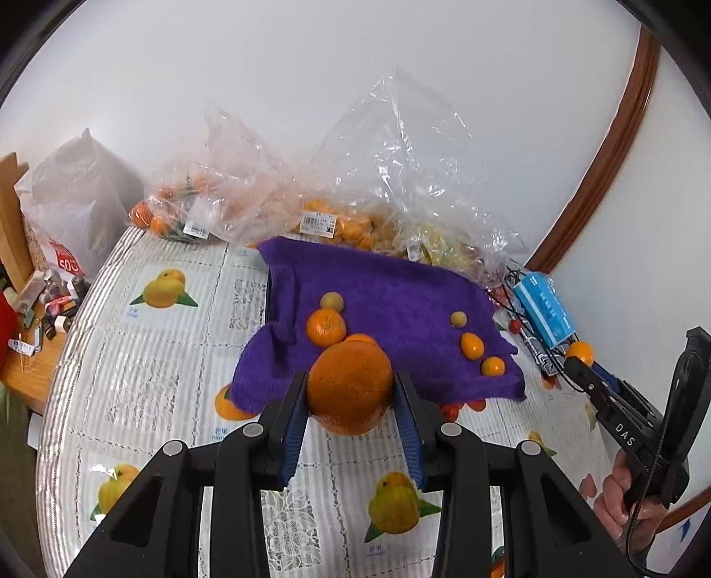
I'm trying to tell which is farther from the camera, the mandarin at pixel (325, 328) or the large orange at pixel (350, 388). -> The mandarin is farther.
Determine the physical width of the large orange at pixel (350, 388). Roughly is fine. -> It measures about 4 cm.
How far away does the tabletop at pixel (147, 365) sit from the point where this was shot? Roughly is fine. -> That's 21 cm.
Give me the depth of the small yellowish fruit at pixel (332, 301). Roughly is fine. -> Maybe 32 cm.
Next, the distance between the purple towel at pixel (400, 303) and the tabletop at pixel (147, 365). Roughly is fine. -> Roughly 33 cm in a straight line.
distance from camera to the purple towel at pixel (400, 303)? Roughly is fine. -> I'd estimate 39 cm.
